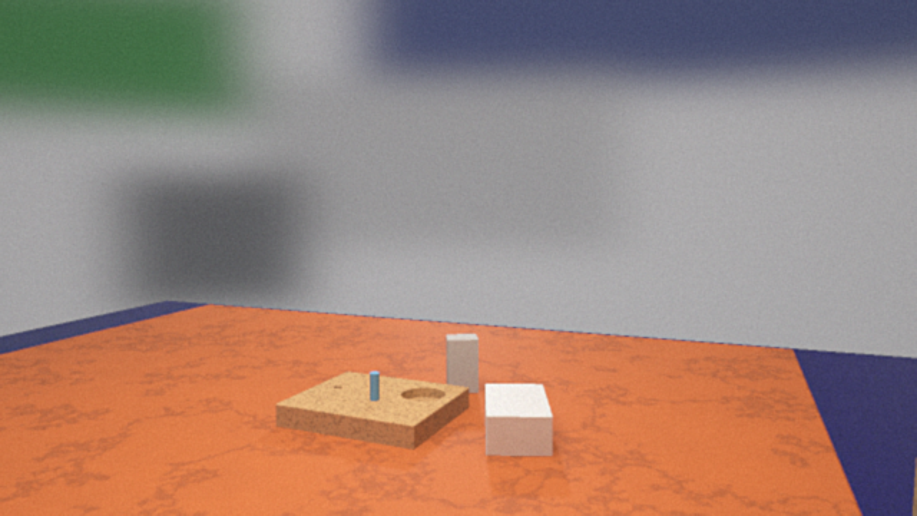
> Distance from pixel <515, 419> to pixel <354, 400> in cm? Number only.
15.2
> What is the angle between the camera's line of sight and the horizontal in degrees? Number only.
6
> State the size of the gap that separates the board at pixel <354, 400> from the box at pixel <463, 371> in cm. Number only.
2.9
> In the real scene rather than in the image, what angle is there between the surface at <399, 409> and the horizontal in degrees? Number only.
0
